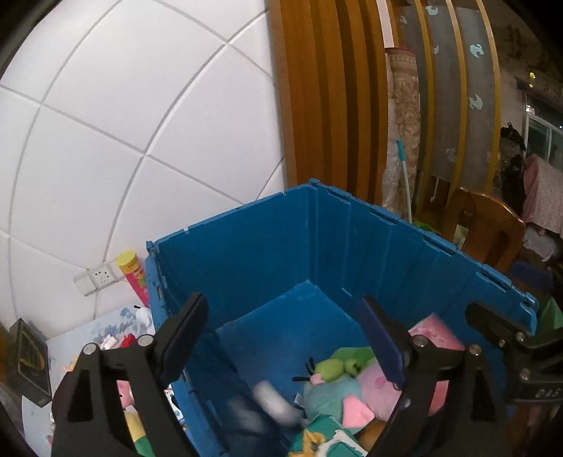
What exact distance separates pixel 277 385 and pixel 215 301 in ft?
0.823

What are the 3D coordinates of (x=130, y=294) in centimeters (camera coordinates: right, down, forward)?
(-54.0, 20.3, 61.9)

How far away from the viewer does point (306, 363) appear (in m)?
0.438

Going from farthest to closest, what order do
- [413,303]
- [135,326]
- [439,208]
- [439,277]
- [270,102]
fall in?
[439,208], [270,102], [135,326], [413,303], [439,277]

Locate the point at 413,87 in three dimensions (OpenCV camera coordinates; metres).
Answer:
(0.649, -0.733, 0.711)

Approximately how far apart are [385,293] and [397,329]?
0.378 meters

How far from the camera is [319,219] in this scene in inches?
20.59

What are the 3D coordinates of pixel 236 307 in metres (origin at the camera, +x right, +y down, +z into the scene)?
(-0.116, 0.185, 0.543)

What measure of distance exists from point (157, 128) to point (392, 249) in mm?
651

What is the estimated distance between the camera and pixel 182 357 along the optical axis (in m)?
0.076

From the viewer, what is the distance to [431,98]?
79.5cm

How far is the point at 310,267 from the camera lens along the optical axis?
2.044ft

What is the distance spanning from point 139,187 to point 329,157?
2.021 feet

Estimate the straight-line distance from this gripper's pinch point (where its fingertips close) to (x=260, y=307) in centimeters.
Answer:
48.9

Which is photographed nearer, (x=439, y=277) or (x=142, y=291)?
(x=439, y=277)

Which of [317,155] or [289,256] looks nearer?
[289,256]

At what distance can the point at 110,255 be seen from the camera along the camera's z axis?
0.536 metres

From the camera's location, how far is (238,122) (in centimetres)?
60.3

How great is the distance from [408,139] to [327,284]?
0.860 metres

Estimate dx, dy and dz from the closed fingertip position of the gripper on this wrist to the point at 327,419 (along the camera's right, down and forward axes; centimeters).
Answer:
(6.5, 21.7, 8.5)

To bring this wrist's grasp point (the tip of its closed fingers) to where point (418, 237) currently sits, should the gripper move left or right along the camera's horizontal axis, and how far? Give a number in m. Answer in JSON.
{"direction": "right", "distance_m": 0.231}

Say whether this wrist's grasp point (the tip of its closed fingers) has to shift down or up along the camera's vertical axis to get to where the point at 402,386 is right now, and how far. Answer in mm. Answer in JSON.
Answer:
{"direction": "down", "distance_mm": 18}

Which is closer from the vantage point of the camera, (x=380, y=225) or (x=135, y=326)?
(x=380, y=225)

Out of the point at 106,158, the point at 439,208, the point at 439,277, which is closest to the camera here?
the point at 439,277

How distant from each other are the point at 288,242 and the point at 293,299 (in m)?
0.171

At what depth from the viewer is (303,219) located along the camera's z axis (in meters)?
0.553

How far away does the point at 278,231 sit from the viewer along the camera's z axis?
525 millimetres
